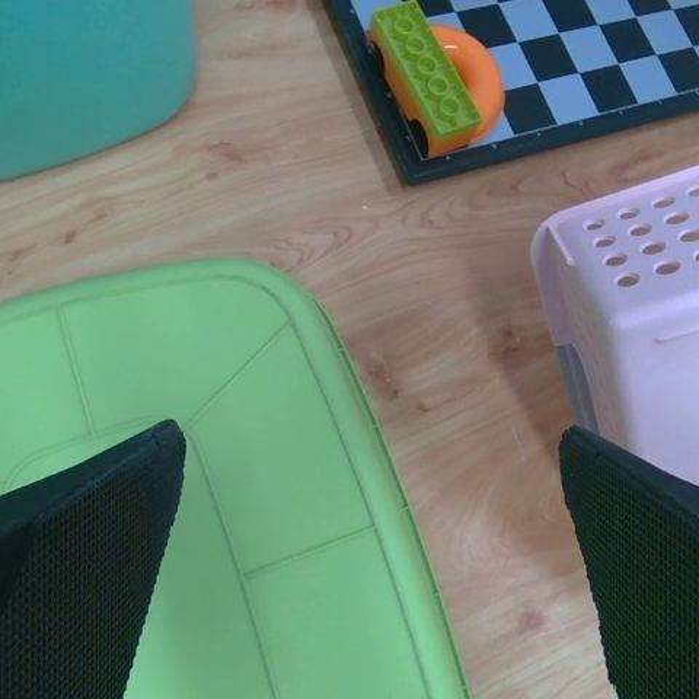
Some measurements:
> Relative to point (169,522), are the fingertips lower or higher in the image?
Higher.
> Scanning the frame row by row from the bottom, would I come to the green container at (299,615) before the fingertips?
Yes.
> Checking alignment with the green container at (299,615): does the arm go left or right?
Left.
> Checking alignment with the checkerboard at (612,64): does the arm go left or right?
Right.
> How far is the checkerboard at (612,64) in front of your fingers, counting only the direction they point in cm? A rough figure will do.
Approx. 39 centimetres.
